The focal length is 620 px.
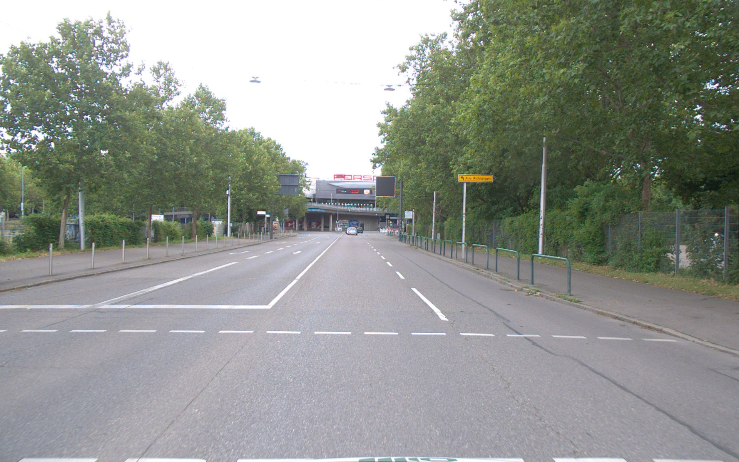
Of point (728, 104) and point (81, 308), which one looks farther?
point (728, 104)

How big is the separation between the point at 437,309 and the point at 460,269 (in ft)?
42.3

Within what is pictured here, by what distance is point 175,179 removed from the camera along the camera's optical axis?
39798 millimetres

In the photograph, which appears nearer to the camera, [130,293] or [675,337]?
[675,337]

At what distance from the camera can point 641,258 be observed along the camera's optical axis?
2083 cm

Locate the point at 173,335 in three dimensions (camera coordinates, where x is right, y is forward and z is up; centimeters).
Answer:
(-282, 866, -144)

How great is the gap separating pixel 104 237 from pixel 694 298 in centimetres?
2955

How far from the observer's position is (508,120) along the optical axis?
26601 mm

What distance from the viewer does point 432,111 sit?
4212 cm

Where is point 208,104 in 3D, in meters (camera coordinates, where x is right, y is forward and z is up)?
(-14.23, 52.95, 9.98)

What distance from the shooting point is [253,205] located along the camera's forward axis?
6820cm

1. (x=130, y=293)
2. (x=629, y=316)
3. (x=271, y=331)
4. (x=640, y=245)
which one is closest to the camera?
(x=271, y=331)

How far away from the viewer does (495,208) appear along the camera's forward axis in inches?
1644

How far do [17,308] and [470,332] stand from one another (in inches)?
333

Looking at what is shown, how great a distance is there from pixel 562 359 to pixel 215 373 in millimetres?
4088

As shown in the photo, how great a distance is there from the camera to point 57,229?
1057 inches

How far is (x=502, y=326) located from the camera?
10088 mm

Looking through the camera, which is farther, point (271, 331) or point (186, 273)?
point (186, 273)

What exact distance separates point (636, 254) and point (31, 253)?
72.5ft

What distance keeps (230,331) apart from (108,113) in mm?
21600

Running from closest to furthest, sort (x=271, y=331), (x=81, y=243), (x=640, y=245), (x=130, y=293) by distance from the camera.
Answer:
(x=271, y=331) < (x=130, y=293) < (x=640, y=245) < (x=81, y=243)

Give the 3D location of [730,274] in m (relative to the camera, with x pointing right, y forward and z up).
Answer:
(9.45, 16.55, -1.20)

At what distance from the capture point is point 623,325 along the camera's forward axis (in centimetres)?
1070
